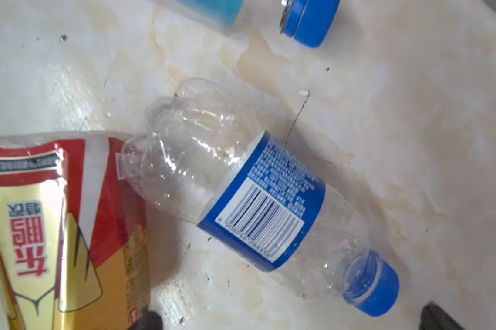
**Question:** Would the blue label at x=264, y=213 make it through a 9 cm-wide passage? (yes/no)
**Answer:** Yes

**Question:** Tell me the distance between the bottle at x=205, y=166 and the blue label at x=264, y=213.
**Answer:** 3.2 cm

**Question:** how far away is the blue label at x=264, y=213 from the camera in this shot
**Answer:** 13.0 cm

